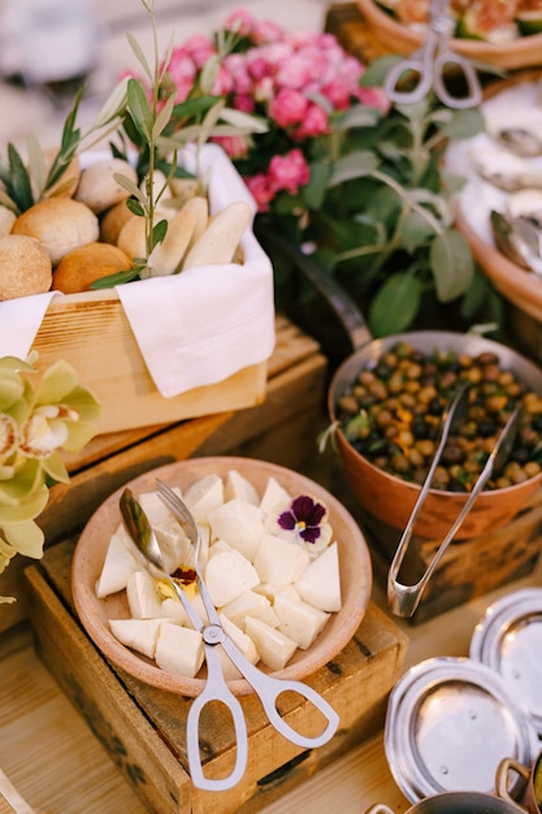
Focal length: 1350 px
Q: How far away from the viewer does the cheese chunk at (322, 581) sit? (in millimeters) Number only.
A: 937
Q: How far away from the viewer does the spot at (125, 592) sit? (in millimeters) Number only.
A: 951
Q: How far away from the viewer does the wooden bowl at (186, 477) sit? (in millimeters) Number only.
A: 1015
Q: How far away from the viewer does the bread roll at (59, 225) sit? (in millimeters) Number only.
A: 985
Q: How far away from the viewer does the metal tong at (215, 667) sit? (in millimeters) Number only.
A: 865
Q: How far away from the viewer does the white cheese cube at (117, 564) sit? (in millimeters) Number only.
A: 943
